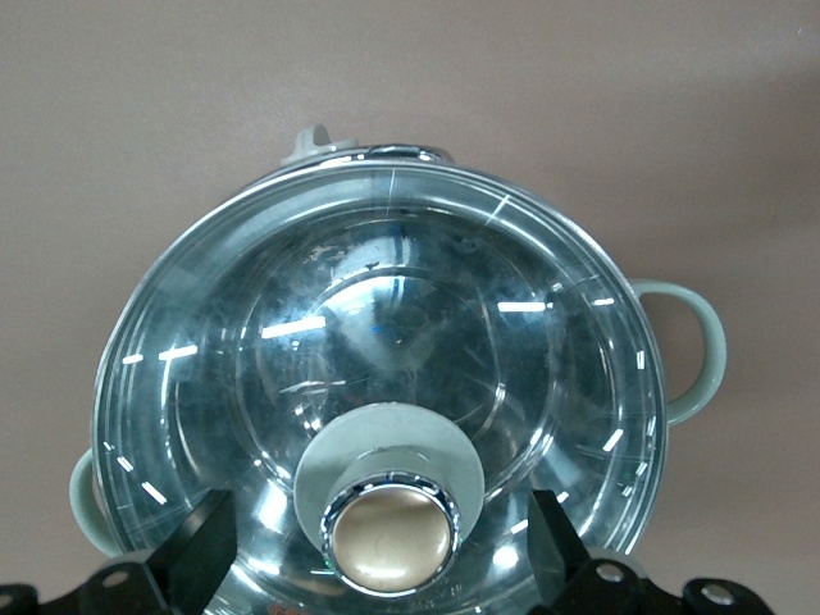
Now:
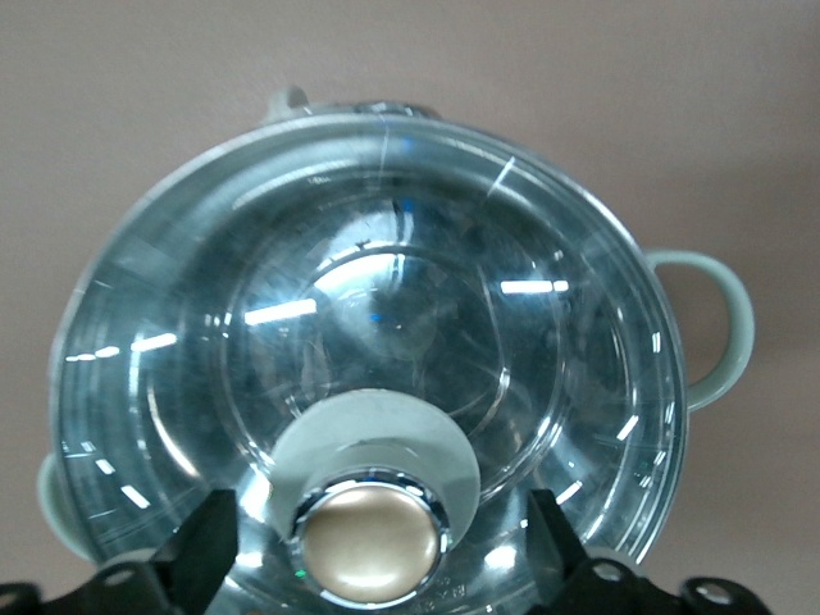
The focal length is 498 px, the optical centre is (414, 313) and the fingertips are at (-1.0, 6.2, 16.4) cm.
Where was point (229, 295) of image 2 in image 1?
[246, 313]
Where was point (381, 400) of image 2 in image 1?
[399, 412]
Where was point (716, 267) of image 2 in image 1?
[694, 298]
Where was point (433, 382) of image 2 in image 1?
[434, 394]
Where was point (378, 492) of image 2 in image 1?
[400, 493]
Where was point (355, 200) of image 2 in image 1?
[366, 226]
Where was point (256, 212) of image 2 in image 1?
[275, 240]
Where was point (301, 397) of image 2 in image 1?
[308, 406]
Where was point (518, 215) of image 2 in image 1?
[514, 243]
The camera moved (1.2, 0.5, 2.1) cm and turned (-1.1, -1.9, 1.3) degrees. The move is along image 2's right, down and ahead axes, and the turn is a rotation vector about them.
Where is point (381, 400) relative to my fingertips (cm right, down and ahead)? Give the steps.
Match in image 1: (399, 412)
Lens distortion: small
With the camera's turn undone = (399, 412) rotated by (1.1, 1.9, -1.3) degrees = (418, 402)
Parallax in x = 418 - 381 = 37 px
Pixels from centre = 418 - 414 = 4 px
Depth = (focal length * move right - pixels from centre * move ahead) / parallax = (498 * 1.2 - 4 * 2.1) / 37 = (597.6 - 8.4) / 37 = 589.2 / 37 = 15.9 cm
Right of the camera = (x - centre x) * depth / focal length = (381 - 414) * 15.9 / 498 = -1.1 cm
Down from the camera = (y - centre y) * depth / focal length = (400 - 313) * 15.9 / 498 = 2.8 cm
Offset = (right, down, depth) - fingertips = (-1.1, 2.8, 15.9) - (-1.0, 6.2, 16.4) = (-0.1, -3.4, -0.5) cm
Between the fingers? no
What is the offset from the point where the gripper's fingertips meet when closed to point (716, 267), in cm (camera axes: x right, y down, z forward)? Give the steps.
Match in image 1: (694, 298)
Lens distortion: small, but the point shifts too little to triangulate reliably
Estimated depth ~ 21.9 cm
Right of the camera ~ 13.5 cm
Down from the camera ~ -2.0 cm
Offset = (right, down, depth) - fingertips = (13.5, -2.0, 21.9) - (-1.0, 6.2, 16.4) = (14.5, -8.2, 5.5) cm
Between the fingers? no
